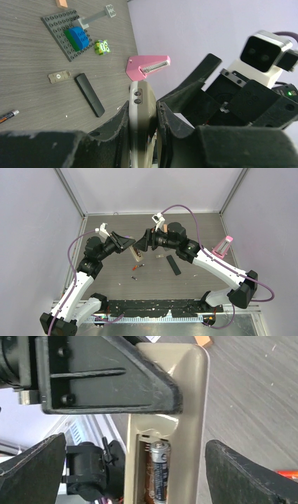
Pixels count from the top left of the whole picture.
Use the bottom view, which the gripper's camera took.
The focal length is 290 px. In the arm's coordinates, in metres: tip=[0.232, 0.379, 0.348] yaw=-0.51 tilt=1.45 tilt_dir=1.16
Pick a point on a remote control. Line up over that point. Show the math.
Remote control: at (191, 409)
Where the gripper would land: (163, 457)
Gap right in the image ~ 0.024 m
Gap up in the image ~ 0.020 m
Image right, in the arm's axes = (cos(yaw), sin(yaw)) = (cos(-0.51), sin(-0.51)) = (0.873, -0.488)
Image up, in the arm's axes = (-sin(yaw), cos(yaw)) = (0.488, 0.873)
Move = gap right * image right + gap up * image up = 0.024 * (0.873, -0.488) + 0.020 * (0.488, 0.873) = (0.031, 0.006) m
Target = tip + move = (0.232, 0.379) + (0.031, 0.006) = (0.263, 0.385) m
Length of the move = sqrt(0.031**2 + 0.006**2) = 0.032 m
Lined up before moving (within 0.02 m)? 0.032 >= 0.02, so no
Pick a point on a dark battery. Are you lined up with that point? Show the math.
Dark battery: at (160, 473)
Where the gripper would land: (163, 457)
Gap right in the image ~ -0.007 m
Gap up in the image ~ -0.006 m
Image right, in the arm's axes = (cos(yaw), sin(yaw)) = (cos(-0.51), sin(-0.51)) = (0.873, -0.488)
Image up, in the arm's axes = (-sin(yaw), cos(yaw)) = (0.488, 0.873)
Move = gap right * image right + gap up * image up = -0.007 * (0.873, -0.488) + (-0.006) * (0.488, 0.873) = (-0.009, -0.002) m
Target = tip + move = (0.232, 0.379) + (-0.009, -0.002) = (0.223, 0.377) m
Length of the move = sqrt((-0.009)**2 + (-0.002)**2) = 0.009 m
Lined up (within 0.02 m)? 0.009 < 0.02, so yes
